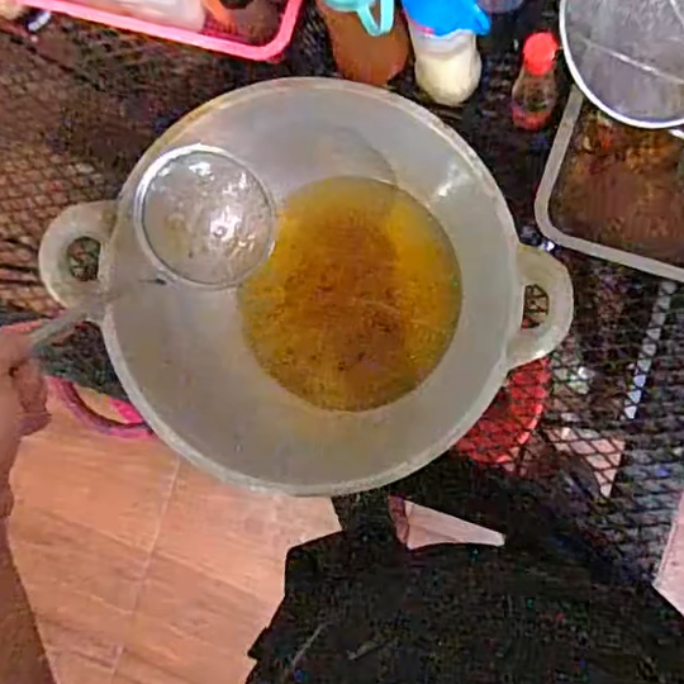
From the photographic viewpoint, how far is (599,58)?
2.250ft

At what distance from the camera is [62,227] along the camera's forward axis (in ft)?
2.173

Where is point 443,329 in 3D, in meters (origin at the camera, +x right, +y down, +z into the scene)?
(0.109, -0.013, 0.759)

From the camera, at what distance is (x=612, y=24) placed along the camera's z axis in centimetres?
67.7

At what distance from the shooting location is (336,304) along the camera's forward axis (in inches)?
30.45

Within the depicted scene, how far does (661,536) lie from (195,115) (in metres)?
0.591

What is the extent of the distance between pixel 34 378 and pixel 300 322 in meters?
0.333

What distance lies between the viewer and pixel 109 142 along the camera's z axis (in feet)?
2.799

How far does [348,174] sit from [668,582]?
1066 millimetres

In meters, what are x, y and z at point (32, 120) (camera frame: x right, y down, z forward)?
(-0.351, -0.254, 0.875)

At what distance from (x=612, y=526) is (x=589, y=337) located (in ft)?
0.610

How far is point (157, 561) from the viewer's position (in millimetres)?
1556

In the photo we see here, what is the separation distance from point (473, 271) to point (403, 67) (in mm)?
232

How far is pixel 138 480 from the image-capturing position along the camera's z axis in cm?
155.0

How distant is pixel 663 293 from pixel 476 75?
0.943ft

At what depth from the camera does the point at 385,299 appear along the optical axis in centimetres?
76.9

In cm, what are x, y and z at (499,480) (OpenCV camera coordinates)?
(16.1, 13.9, 73.4)

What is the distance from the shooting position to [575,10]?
0.653m
